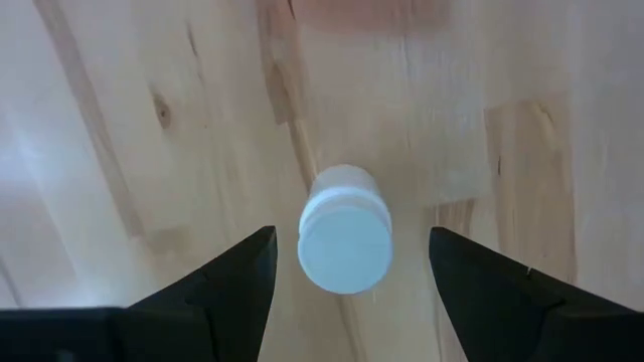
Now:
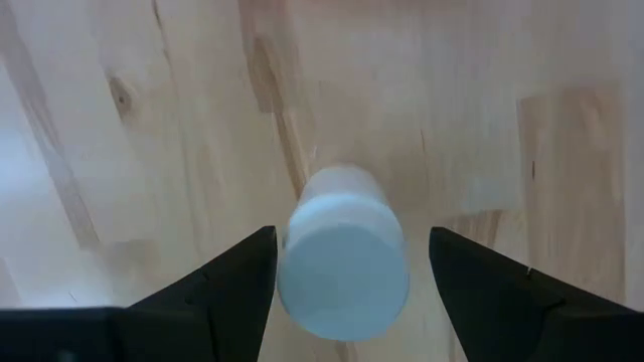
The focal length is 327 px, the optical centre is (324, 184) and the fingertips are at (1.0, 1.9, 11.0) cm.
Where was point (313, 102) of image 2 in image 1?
[319, 112]
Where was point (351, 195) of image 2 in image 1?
[351, 189]
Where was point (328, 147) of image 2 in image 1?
[332, 148]
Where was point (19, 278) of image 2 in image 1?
[76, 258]
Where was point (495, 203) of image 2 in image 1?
[469, 192]
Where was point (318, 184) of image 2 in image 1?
[324, 180]
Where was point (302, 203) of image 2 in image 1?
[311, 197]
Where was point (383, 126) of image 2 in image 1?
[376, 131]
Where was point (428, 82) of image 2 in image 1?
[411, 95]
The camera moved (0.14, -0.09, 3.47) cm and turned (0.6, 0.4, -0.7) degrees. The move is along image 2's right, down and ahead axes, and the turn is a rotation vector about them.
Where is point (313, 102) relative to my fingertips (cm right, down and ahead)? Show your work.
In image 1: (319, 112)
Lens distortion: small
Without the rotation = (319, 112) rotated by (-0.6, -0.4, 0.7) degrees = (318, 116)
Parallax in y = 116 - 102 = 14 px
Pixels from centre = 116 - 184 = -68 px
Depth = (focal length * move down - pixels from centre * move ahead) / parallax = (327 * (-0.09) - (-68) * 3.47) / 14 = (-29.43 - (-235.96)) / 14 = 206.53 / 14 = 14.8 cm
Right of the camera = (x - centre x) * depth / focal length = (313 - 324) * 14.8 / 327 = -0.5 cm
Down from the camera = (y - centre y) * depth / focal length = (102 - 184) * 14.8 / 327 = -3.7 cm
From the fingertips = (right, down, depth) - fingertips = (-0.5, -3.7, 14.8) - (1.0, 1.9, 11.0) = (-1.5, -5.6, 3.8) cm
Would closing now pinch that exact spot? no
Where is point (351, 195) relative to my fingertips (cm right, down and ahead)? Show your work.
In image 1: (351, 189)
Lens distortion: small
Without the rotation = (351, 189) rotated by (-0.6, -0.4, 0.7) degrees = (349, 193)
Parallax in x = 349 - 351 = -2 px, too small to triangulate
Depth by eye ~ 10.1 cm
Right of the camera = (x - centre x) * depth / focal length = (351 - 324) * 10.1 / 327 = 0.8 cm
Down from the camera = (y - centre y) * depth / focal length = (195 - 184) * 10.1 / 327 = 0.3 cm
From the fingertips = (right, down, depth) - fingertips = (0.8, 0.3, 10.1) - (1.0, 1.9, 11.0) = (-0.2, -1.6, -0.9) cm
Would closing now pinch that exact spot? maybe
